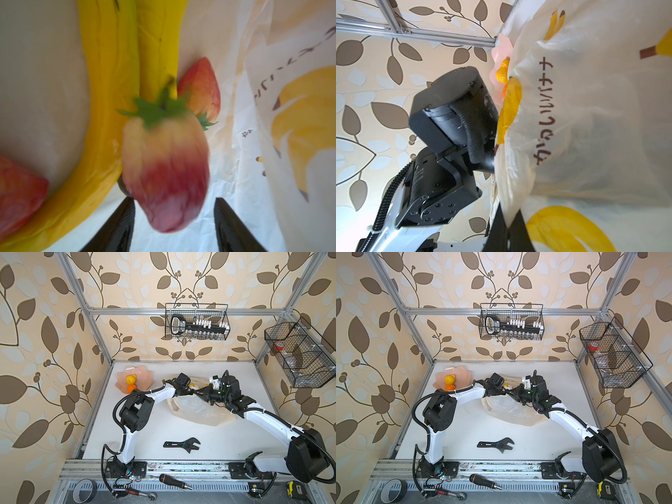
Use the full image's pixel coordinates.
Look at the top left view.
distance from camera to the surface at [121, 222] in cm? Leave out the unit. 7.5
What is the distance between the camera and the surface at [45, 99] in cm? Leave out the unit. 8.5
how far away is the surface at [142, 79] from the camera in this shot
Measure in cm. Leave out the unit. 9.4
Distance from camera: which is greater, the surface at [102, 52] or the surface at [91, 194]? surface at [91, 194]
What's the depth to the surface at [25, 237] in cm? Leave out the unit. 8.8
